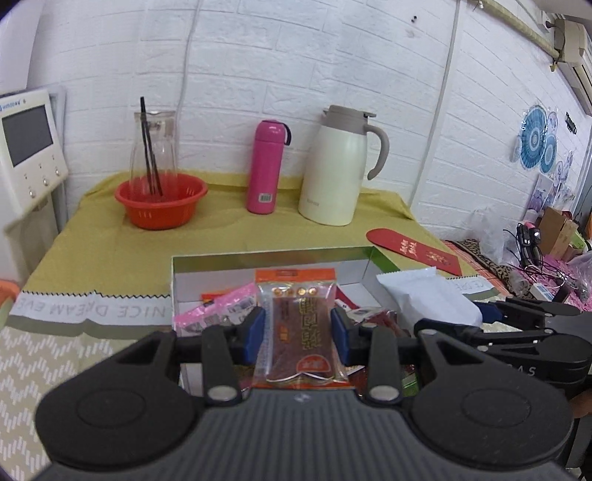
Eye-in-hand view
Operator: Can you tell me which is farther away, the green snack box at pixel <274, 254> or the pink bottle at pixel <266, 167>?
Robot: In terms of distance to the camera, between the green snack box at pixel <274, 254> and the pink bottle at pixel <266, 167> the larger belongs to the pink bottle.
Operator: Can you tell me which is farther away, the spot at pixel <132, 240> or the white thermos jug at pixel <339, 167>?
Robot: In terms of distance to the camera, between the spot at pixel <132, 240> and the white thermos jug at pixel <339, 167> the larger belongs to the white thermos jug at pixel <339, 167>.
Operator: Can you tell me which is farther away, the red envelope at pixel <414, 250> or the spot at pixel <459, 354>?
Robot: In terms of distance to the camera, between the red envelope at pixel <414, 250> and the spot at pixel <459, 354> the larger belongs to the red envelope at pixel <414, 250>.
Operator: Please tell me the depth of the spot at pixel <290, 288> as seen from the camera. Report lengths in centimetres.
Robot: The camera is separated from the spot at pixel <290, 288> by 16.2 centimetres.
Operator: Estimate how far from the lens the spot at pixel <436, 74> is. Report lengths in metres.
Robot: Along the camera's viewing axis, the spot at pixel <436, 74> is 0.606 metres out.
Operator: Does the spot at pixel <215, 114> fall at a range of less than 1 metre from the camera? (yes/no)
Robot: Yes.
